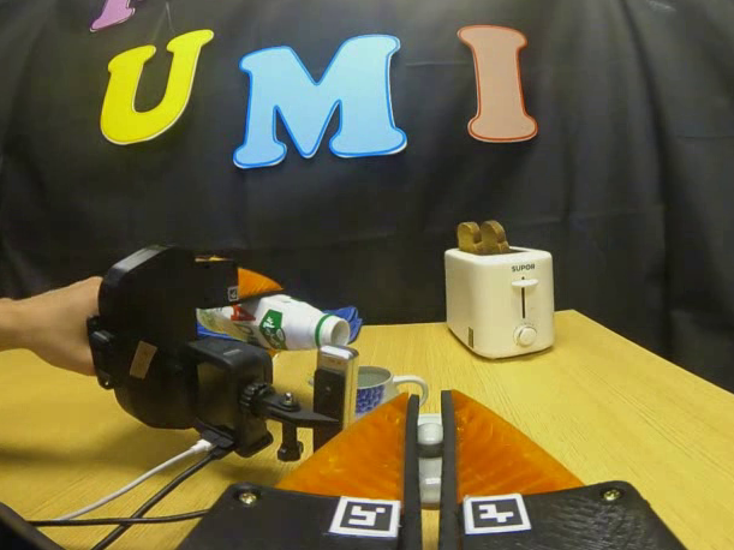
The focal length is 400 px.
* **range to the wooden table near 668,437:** 219 mm.
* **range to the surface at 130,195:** 755 mm.
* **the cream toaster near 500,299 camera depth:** 478 mm.
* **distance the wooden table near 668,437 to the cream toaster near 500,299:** 297 mm.
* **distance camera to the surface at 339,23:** 677 mm.
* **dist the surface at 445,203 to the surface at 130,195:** 712 mm.
